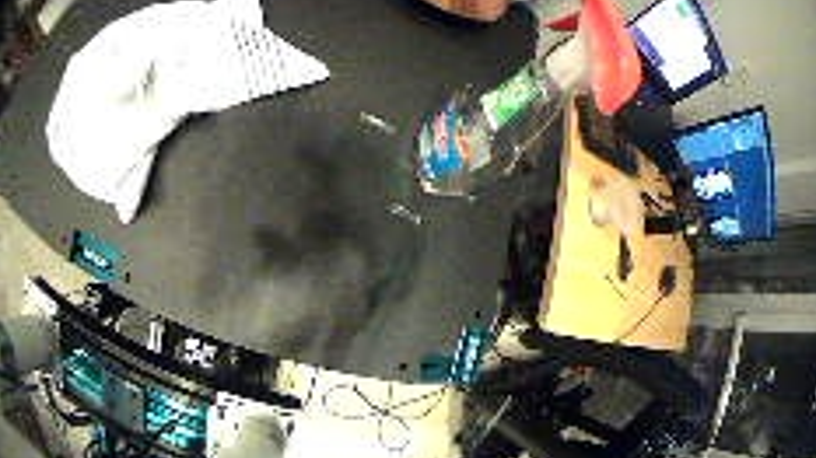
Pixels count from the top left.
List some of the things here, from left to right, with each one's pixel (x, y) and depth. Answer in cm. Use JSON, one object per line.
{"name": "clear plastic bottle", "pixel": [471, 145], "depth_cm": 23.4}
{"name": "wooden desk", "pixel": [583, 295], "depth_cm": 50.1}

